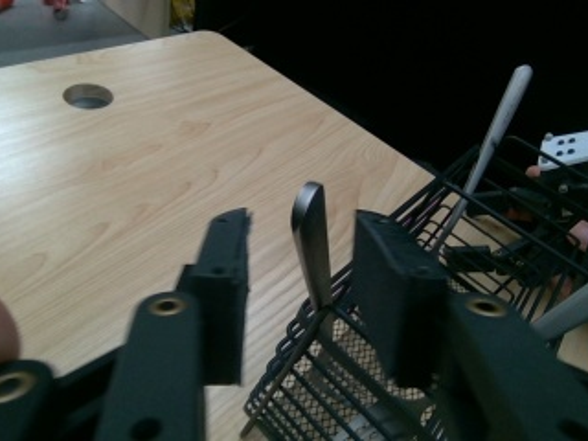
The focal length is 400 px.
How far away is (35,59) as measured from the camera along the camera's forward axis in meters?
1.559

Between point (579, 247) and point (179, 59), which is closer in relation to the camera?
point (579, 247)

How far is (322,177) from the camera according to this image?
0.416 meters

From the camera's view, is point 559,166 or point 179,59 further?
point 179,59

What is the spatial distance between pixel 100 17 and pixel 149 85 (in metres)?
1.903

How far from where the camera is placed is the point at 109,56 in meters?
0.468

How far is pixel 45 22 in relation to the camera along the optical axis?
5.792 ft

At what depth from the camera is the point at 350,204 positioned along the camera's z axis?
0.398m

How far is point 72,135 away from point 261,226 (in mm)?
199

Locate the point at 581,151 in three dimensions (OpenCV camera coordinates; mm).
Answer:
(214, -52, 312)

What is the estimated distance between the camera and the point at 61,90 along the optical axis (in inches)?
15.71

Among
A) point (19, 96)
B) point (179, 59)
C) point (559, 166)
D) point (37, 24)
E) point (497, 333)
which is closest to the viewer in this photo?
point (497, 333)

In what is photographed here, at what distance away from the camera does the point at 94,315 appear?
25.2cm

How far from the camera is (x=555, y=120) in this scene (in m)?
1.008

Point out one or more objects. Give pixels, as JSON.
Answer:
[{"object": "upright utensil handle", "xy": [311, 241]}]

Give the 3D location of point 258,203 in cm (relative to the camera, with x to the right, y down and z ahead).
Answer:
(-3.3, -1.6, 36.4)

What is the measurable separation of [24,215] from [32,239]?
0.082ft

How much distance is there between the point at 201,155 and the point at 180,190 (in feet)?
0.181
